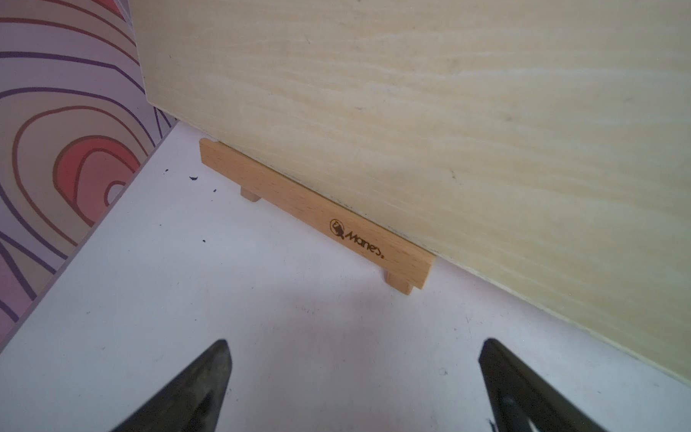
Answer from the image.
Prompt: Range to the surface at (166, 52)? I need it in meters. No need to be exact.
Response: That's 0.21 meters.

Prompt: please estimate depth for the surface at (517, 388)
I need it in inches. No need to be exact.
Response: The camera is 3 inches from the surface at (517, 388).

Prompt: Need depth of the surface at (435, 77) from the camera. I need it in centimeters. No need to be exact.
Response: Around 11 centimeters.

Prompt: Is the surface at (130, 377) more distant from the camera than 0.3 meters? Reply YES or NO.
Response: NO.

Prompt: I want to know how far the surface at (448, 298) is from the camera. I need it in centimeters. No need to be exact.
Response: I'd say 18 centimeters.

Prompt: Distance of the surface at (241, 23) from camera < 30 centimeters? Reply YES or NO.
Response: YES.

